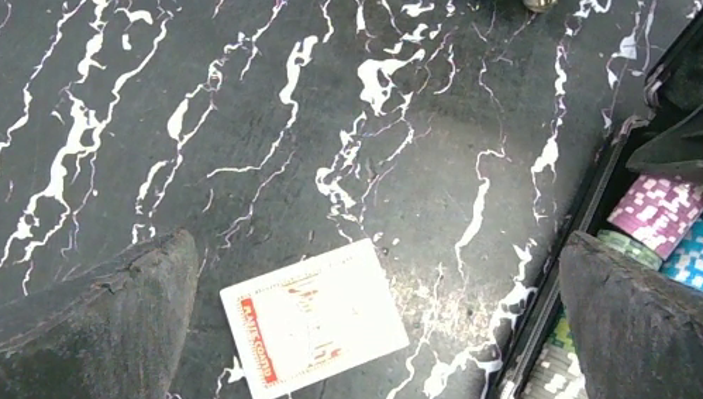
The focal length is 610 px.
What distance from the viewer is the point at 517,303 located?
0.376 metres

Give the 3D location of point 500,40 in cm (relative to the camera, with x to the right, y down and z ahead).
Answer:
(10.5, -11.2, 41.9)

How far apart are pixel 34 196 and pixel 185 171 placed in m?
0.088

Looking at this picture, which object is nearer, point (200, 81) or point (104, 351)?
point (104, 351)

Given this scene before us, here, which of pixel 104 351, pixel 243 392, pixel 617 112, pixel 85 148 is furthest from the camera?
pixel 617 112

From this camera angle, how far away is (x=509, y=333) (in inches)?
14.60

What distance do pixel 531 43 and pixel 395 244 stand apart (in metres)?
0.176

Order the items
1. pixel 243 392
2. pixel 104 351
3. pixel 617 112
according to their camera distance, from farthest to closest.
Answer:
1. pixel 617 112
2. pixel 243 392
3. pixel 104 351

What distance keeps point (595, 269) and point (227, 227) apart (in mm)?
281

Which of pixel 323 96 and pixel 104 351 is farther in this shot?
pixel 323 96

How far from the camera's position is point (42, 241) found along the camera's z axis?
365 millimetres

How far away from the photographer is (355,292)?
1.155 feet

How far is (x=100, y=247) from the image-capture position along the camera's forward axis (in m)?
0.366

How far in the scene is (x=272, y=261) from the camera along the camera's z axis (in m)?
0.371

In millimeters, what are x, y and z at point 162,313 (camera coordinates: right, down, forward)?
(-39, 23, 128)

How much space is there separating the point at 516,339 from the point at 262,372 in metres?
0.146

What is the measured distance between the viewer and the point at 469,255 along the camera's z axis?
38.1cm

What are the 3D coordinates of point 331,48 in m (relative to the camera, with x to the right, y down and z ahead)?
(-0.013, -0.102, 0.408)

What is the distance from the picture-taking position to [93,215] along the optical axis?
37.0cm

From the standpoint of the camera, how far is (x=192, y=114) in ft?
1.279

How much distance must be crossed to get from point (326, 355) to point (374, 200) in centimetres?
10.0

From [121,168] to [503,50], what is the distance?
263mm

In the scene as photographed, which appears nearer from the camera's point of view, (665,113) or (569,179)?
(665,113)
